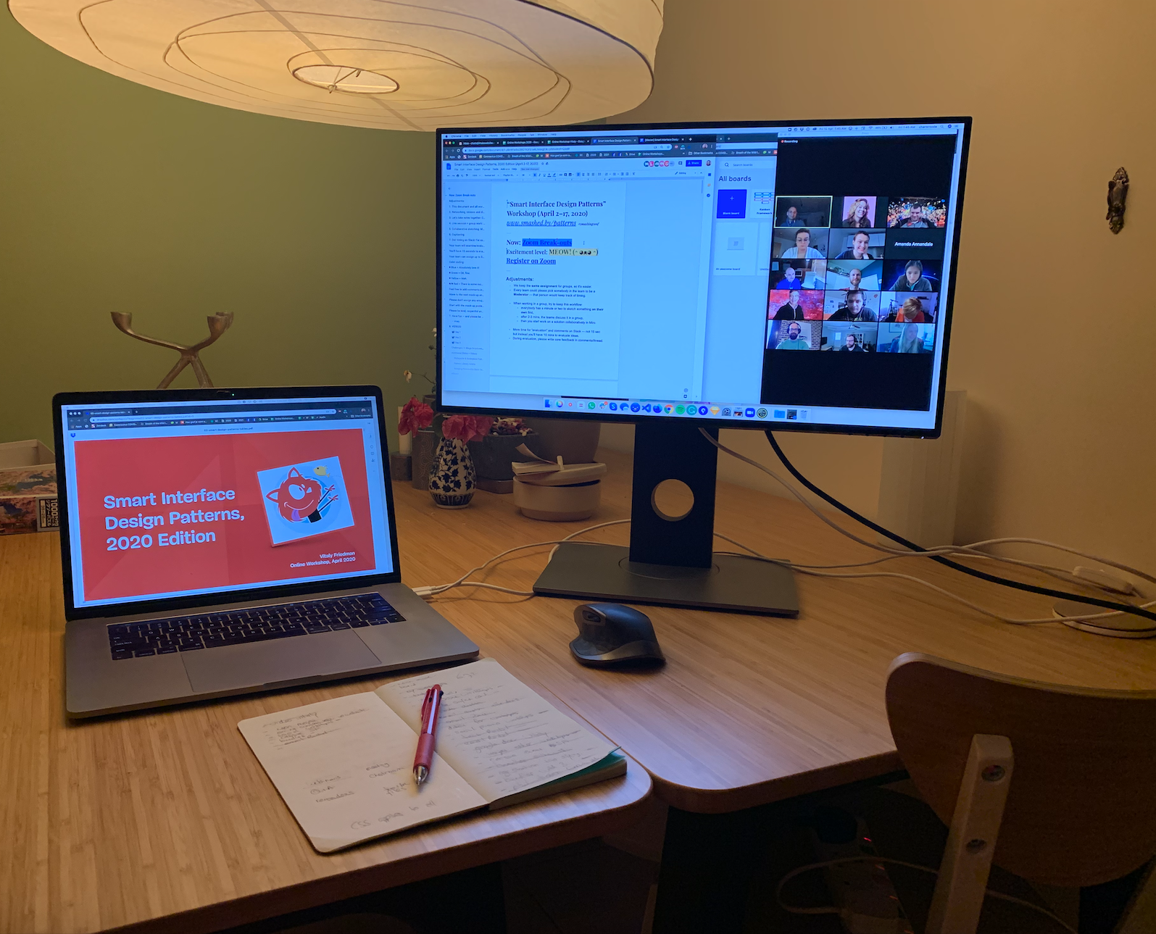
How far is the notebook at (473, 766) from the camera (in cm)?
64.0
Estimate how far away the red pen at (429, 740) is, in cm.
65.0
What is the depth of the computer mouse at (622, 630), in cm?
84.1
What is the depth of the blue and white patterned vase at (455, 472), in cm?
147.2
